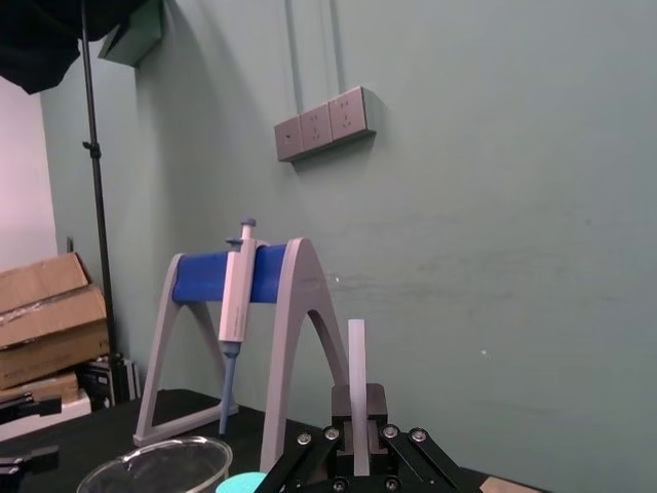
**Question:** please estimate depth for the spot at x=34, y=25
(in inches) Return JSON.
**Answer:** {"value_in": 42.0}

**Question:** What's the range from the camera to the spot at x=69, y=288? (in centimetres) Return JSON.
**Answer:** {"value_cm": 166.0}

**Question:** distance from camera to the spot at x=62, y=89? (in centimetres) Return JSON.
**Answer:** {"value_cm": 213.6}

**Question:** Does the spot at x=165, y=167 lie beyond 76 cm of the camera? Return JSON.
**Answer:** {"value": true}

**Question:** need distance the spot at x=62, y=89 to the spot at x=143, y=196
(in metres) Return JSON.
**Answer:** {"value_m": 1.149}

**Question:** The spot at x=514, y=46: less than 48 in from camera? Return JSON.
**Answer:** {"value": true}

